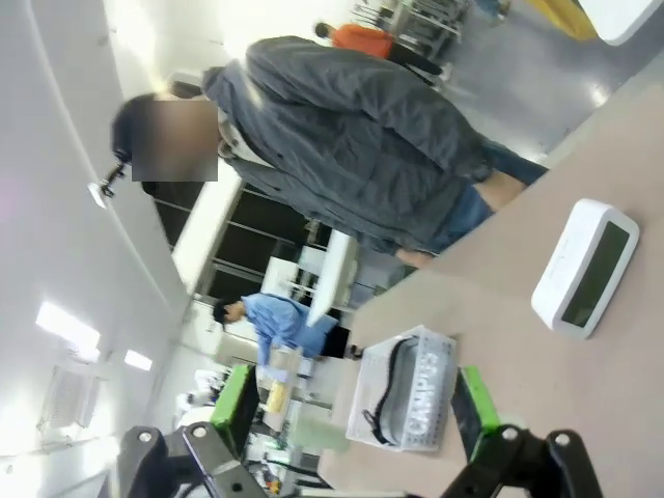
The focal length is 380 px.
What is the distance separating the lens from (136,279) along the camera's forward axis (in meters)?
3.16

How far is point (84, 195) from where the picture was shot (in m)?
1.99

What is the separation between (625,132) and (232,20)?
378.7cm

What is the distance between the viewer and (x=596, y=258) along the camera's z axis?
0.30m

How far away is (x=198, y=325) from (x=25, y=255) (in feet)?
11.63

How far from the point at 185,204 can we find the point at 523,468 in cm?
528.6

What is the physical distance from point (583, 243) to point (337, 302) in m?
1.77

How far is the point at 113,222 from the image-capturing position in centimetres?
247.0

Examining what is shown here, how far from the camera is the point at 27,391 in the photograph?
1.67 meters

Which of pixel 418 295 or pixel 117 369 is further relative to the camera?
pixel 117 369

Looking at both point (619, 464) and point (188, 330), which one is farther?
point (188, 330)

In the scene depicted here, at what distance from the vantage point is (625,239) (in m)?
0.29

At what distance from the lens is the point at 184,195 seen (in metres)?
4.88

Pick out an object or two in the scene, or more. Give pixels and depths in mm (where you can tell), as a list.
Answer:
- basket (365,416)
- pouch (402,392): 599 mm
- digital clock (586,268): 299 mm

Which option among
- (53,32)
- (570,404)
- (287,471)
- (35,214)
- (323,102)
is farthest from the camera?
(287,471)

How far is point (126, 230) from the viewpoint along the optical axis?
270.1 cm

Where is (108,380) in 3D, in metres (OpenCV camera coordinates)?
(-2.074, 1.147, 2.909)

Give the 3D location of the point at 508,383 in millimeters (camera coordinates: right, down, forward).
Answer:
(231, 167, 436)
